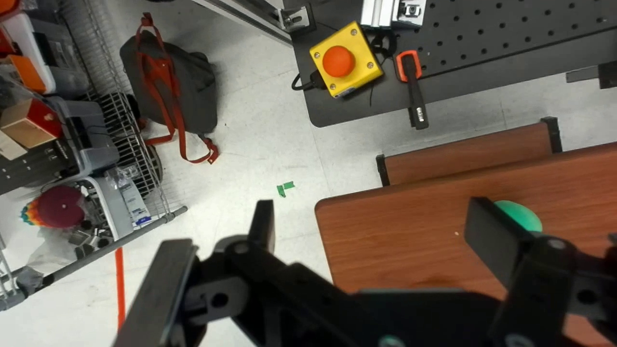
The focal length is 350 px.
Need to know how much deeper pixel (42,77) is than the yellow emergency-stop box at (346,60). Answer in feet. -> ~2.4 feet.
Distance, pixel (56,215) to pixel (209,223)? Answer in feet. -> ~1.8 feet.
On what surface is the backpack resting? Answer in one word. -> Floor
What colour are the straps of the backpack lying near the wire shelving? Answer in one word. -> Red
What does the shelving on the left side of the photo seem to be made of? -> It seems to be made of metal wire.
